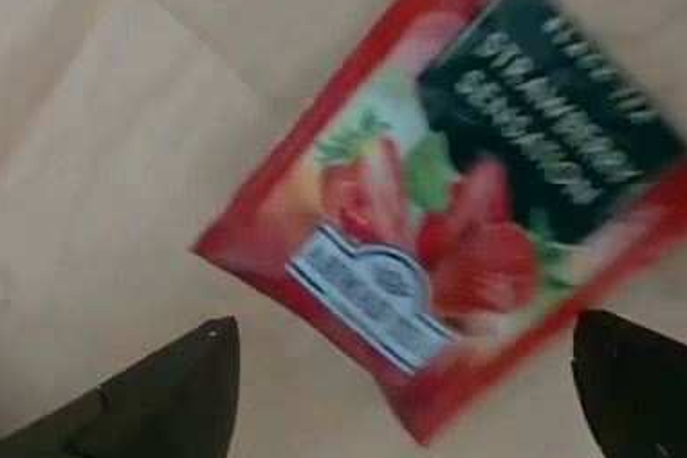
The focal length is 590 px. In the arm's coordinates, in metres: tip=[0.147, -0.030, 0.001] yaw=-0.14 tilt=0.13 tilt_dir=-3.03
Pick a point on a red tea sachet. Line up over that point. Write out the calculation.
Red tea sachet: at (460, 204)
Spot straight below the gripper: (403, 305)
Error right in the image ~ 0.010 m
Error up in the image ~ 0.022 m
Image right, in the arm's axes = (cos(yaw), sin(yaw)) = (cos(-0.14), sin(-0.14)) = (0.990, -0.140)
Image up, in the arm's axes = (-sin(yaw), cos(yaw)) = (0.140, 0.990)
Move = error right * image right + error up * image up = 0.010 * (0.990, -0.140) + 0.022 * (0.140, 0.990) = (0.013, 0.020) m
New position = tip + move = (0.147, -0.030) + (0.013, 0.020) = (0.160, -0.010) m
Distance to move = sqrt(0.013**2 + 0.020**2) = 0.024 m
Lined up before moving (within 0.02 m)? 0.024 >= 0.02, so no
